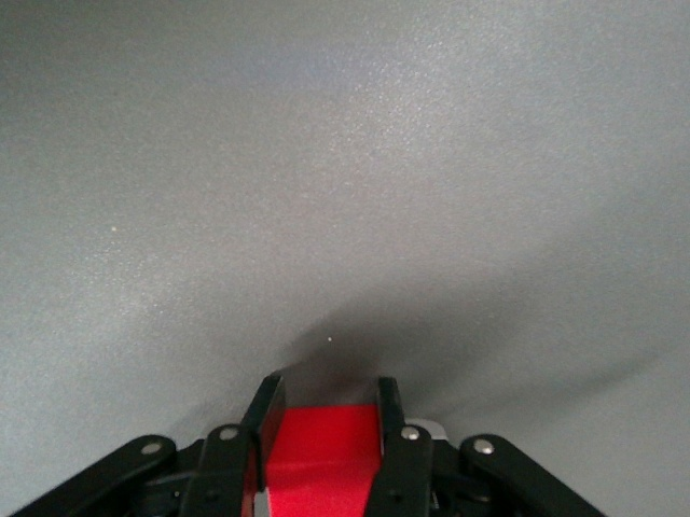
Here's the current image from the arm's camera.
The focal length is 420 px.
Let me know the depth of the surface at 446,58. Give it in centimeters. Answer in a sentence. Seen from the camera, the surface at 446,58 lies at a depth of 13.7 centimeters.
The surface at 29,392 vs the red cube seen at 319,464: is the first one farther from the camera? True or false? true
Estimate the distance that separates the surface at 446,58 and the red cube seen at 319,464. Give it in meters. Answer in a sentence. The real-world distance between the surface at 446,58 and the red cube seen at 319,464 is approximately 0.131 meters.
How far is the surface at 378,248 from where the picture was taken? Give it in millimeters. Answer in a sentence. Along the camera's viewing axis, the surface at 378,248 is 145 millimeters out.
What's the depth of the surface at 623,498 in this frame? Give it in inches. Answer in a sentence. Measured from the camera, the surface at 623,498 is 6.1 inches away.
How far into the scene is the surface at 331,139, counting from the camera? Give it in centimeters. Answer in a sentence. Measured from the camera, the surface at 331,139 is 14.1 centimeters away.
